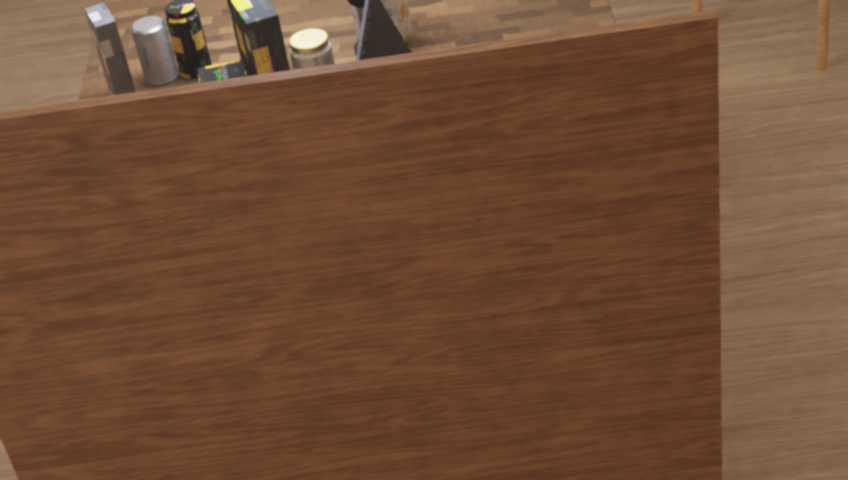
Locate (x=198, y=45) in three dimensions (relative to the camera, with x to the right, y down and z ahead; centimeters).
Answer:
(-43.1, -37.2, 276.2)

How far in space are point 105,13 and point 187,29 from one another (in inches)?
6.19

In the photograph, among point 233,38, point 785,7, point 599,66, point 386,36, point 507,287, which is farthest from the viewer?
point 785,7

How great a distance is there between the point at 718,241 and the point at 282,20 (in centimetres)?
126.9

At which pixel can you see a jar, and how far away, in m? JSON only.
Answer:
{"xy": [187, 37], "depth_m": 2.743}

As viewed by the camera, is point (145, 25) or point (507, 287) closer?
point (507, 287)

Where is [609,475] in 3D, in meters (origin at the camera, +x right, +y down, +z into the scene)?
(0.289, 0.368, 2.255)

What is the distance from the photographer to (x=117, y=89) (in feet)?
8.885

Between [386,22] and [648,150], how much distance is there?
0.800 metres

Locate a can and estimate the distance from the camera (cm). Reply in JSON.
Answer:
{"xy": [154, 51], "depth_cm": 275.2}

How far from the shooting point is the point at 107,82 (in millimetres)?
2773

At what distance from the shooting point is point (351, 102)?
71.93 inches

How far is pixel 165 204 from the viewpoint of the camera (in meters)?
1.905

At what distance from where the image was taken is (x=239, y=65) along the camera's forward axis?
8.746ft

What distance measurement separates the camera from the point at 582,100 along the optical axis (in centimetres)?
184.4

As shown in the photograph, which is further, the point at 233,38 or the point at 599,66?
the point at 233,38

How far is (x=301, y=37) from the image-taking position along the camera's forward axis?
2616mm

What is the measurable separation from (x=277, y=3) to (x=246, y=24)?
0.507 m

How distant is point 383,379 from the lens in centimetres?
211.0
